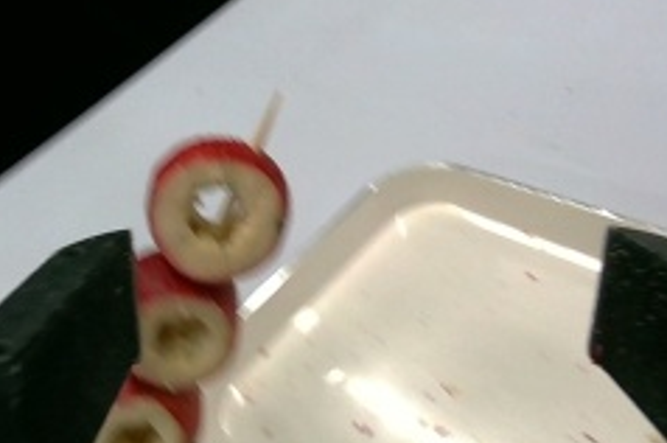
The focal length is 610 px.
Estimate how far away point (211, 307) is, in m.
0.132
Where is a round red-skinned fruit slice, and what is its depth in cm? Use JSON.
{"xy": [200, 169], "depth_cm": 12.3}
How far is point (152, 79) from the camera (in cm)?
52.1
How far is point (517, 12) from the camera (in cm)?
35.6
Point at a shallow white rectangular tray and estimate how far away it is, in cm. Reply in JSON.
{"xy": [424, 430], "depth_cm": 19.6}
